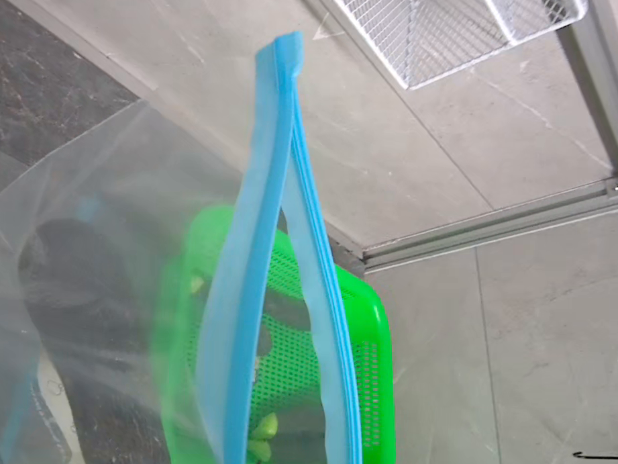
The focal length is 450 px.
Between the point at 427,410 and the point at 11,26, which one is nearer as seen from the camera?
the point at 11,26

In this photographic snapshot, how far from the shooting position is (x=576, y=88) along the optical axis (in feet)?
1.89

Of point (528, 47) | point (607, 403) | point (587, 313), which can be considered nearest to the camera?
point (528, 47)

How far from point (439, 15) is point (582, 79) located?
225mm

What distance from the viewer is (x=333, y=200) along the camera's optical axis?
30.31 inches

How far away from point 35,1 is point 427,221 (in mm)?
647

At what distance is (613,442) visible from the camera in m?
0.62

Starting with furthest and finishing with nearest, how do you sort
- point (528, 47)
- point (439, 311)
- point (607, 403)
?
point (439, 311), point (607, 403), point (528, 47)

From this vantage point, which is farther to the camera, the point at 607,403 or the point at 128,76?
the point at 607,403

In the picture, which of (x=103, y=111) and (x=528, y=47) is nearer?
(x=103, y=111)

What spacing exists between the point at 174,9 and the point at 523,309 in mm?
642

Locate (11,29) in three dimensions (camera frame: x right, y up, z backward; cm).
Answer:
(-30.4, 19.4, -42.7)

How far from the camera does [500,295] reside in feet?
2.57

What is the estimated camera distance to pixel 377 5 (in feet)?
1.35

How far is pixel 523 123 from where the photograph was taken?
0.62 meters

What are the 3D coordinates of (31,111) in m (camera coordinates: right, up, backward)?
(-0.281, 0.114, -0.422)

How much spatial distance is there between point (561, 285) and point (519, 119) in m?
0.26

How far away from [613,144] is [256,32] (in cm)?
47.3

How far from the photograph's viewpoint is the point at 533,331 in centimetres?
73.2

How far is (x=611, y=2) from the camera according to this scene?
48.4 cm

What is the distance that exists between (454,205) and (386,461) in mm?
386

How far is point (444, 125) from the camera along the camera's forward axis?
628mm

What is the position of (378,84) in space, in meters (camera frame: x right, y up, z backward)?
(0.078, 0.165, -0.571)
